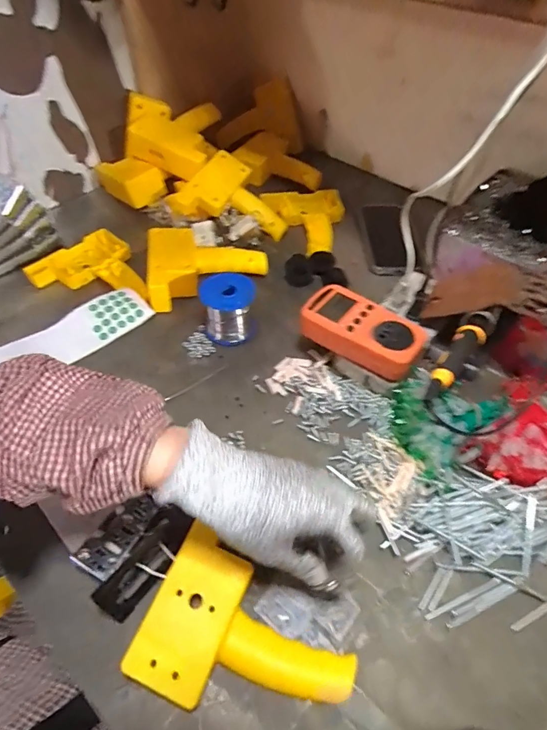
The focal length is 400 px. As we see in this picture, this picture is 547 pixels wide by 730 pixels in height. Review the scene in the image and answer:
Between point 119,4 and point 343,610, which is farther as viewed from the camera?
point 119,4

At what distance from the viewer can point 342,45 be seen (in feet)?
2.10

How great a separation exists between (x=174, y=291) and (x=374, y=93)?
524mm

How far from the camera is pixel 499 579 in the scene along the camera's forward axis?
326 millimetres

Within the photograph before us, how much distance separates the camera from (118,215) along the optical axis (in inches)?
28.51

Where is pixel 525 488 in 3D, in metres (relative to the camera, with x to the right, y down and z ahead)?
(0.230, 0.114, 0.363)

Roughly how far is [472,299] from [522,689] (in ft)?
1.13

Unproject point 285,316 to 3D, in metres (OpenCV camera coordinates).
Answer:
(0.015, -0.061, 0.513)

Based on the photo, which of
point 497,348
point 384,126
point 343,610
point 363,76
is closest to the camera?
point 343,610

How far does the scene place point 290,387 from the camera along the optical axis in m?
0.45

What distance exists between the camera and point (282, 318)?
510 mm

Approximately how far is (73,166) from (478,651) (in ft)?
2.67

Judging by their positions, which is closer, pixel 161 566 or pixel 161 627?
pixel 161 627

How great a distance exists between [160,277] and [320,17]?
17.38 inches

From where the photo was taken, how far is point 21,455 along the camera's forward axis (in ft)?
0.74

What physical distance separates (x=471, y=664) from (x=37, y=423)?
1.161ft

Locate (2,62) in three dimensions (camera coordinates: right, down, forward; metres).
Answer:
(-0.384, -0.426, 0.582)

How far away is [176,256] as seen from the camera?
0.52 meters

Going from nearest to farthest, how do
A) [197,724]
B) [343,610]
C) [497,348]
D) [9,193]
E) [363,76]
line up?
1. [197,724]
2. [343,610]
3. [497,348]
4. [9,193]
5. [363,76]

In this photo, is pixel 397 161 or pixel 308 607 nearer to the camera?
pixel 308 607

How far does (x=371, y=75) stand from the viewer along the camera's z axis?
692mm

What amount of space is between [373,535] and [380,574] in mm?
31

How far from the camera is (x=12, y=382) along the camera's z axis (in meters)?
0.25
